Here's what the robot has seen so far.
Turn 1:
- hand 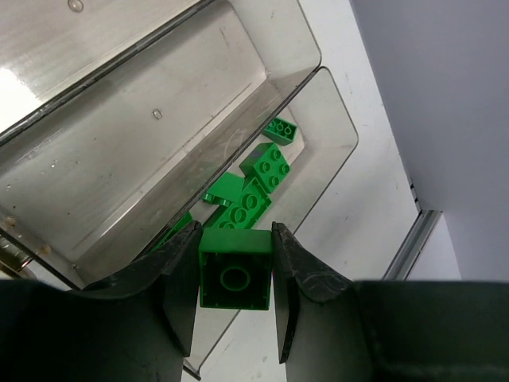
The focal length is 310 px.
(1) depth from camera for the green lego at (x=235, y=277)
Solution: Close to 0.133 metres.
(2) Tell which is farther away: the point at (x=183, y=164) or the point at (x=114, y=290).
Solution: The more distant is the point at (x=183, y=164).
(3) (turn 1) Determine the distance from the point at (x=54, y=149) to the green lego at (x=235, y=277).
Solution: They're about 0.136 metres apart.
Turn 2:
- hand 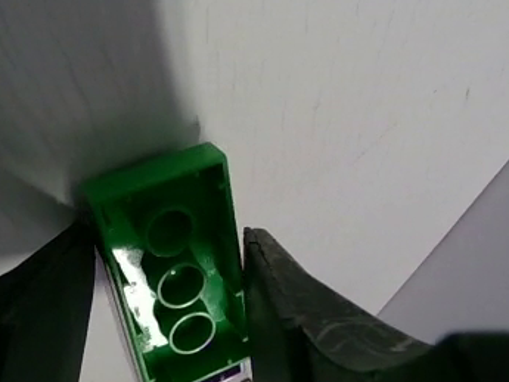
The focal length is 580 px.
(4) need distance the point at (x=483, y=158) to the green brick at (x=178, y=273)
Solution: I get 0.216 metres.
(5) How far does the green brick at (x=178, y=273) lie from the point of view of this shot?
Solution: Maybe 0.140 metres.
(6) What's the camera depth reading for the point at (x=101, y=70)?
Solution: Its depth is about 0.102 metres.
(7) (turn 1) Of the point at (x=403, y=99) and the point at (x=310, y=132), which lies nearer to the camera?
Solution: That's the point at (x=310, y=132).
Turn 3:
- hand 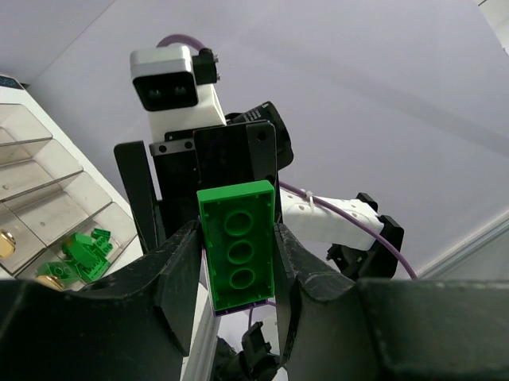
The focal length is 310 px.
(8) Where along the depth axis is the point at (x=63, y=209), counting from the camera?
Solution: Roughly 0.566 metres from the viewpoint.
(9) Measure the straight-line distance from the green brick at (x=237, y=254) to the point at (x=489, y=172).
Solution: I'd say 0.909 metres.
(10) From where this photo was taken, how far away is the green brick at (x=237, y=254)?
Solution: Somewhere near 0.143 metres.
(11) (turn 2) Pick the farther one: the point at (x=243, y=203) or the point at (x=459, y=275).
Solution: The point at (x=459, y=275) lies farther out.
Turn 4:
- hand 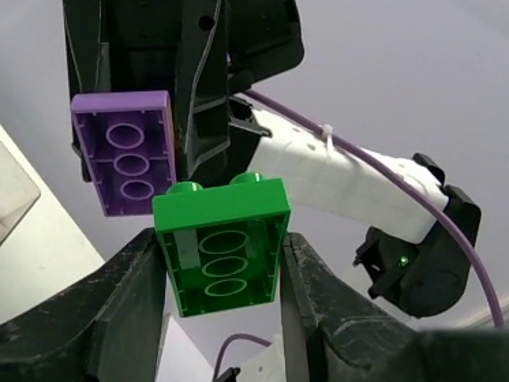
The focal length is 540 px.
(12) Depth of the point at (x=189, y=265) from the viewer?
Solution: About 0.145 metres.
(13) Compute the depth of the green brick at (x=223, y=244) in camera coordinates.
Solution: The depth is 0.138 metres.
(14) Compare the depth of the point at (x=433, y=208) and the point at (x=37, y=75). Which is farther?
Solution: The point at (x=37, y=75) lies farther out.
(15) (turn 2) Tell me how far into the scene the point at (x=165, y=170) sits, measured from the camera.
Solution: 0.127 metres or so.
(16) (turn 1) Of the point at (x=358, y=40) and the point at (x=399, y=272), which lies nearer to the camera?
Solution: I'd say the point at (x=358, y=40).
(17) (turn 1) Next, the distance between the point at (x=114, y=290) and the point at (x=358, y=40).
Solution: Approximately 0.394 metres.
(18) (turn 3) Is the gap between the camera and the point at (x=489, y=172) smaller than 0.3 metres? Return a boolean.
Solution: False
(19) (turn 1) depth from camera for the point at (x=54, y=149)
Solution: 0.184 metres.
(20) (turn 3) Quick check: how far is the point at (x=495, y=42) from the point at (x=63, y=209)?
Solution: 1.021 metres
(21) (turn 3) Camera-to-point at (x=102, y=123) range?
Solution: Around 0.799 metres.
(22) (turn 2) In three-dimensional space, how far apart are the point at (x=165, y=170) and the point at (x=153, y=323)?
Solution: My estimate is 0.042 metres.
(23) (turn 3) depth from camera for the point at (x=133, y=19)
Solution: Roughly 0.751 metres from the viewpoint.
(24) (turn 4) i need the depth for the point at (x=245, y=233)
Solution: Its depth is about 0.134 metres.
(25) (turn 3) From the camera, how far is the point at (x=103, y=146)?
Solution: About 0.810 metres from the camera.
